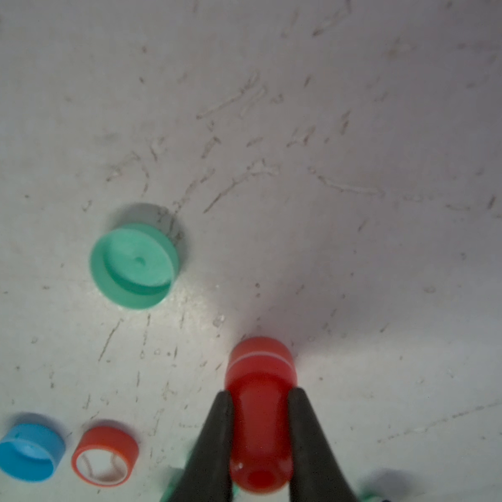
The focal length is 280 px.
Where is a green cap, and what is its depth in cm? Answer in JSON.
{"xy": [133, 257], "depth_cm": 9.3}
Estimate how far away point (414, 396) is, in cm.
11.6
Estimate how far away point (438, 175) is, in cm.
8.4
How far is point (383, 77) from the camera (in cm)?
7.6
